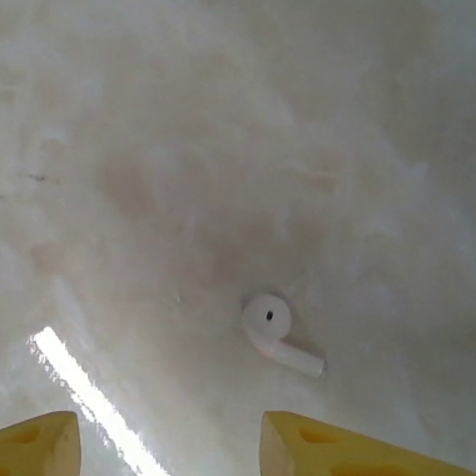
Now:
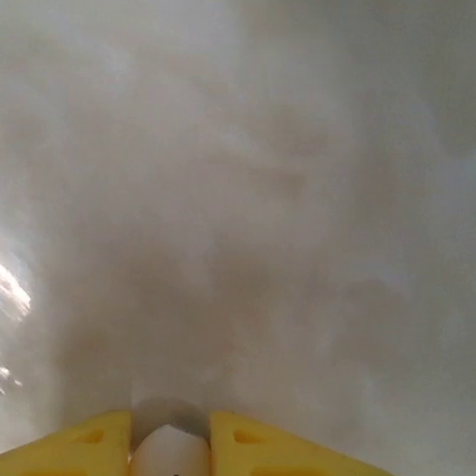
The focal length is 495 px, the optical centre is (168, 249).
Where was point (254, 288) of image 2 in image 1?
[313, 238]
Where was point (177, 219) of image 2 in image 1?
[270, 204]
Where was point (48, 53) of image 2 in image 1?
[207, 130]
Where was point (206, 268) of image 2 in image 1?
[286, 229]
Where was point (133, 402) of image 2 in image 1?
[250, 306]
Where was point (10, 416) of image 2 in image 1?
[182, 317]
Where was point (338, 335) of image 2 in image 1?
[362, 263]
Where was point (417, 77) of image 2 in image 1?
[383, 130]
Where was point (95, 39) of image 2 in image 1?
[229, 123]
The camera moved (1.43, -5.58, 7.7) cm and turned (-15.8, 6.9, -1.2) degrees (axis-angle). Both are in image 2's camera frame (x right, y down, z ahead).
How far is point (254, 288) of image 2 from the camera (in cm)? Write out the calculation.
Same point in image 1: (313, 238)
Lens distortion: small
Without the rotation = (313, 238) rotated by (15.8, -6.9, 1.2) degrees = (256, 102)
Parallax in y = 102 - 288 = -186 px
Pixels from centre = 102 - 249 = -147 px
Depth = (focal length · move down - pixels from centre · move ahead) / parallax = (495 · (-5.58) - (-147) · 7.7) / (-186) = (-2762.1 - (-1131.9)) / (-186) = -1630.2 / (-186) = 8.8 cm
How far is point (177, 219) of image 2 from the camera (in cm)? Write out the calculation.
Same point in image 1: (270, 204)
Lens distortion: small
Without the rotation = (270, 204) rotated by (15.8, -6.9, 1.2) degrees = (216, 63)
Parallax in y = 63 - 219 = -156 px
Pixels from centre = 63 - 249 = -186 px
Depth = (focal length · move down - pixels from centre · move ahead) / parallax = (495 · (-5.58) - (-186) · 7.7) / (-156) = (-2762.1 - (-1432.2)) / (-156) = -1329.9 / (-156) = 8.5 cm
